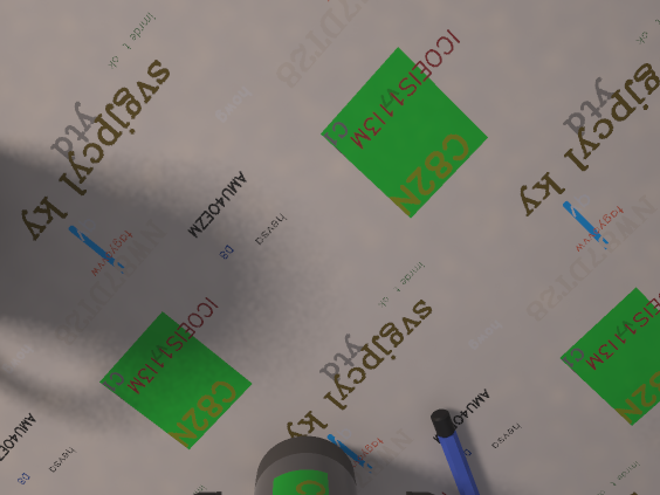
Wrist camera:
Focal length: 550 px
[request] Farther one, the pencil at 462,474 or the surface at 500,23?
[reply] The pencil at 462,474.
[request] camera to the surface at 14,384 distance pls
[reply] 264 mm.
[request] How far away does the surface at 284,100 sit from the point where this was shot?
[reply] 241 mm.
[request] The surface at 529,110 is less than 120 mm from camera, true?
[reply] No.
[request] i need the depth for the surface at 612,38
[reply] 242 mm.
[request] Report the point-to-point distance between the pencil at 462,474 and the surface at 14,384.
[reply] 228 mm.
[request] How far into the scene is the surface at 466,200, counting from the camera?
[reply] 255 mm.
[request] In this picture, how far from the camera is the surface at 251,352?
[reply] 266 mm.
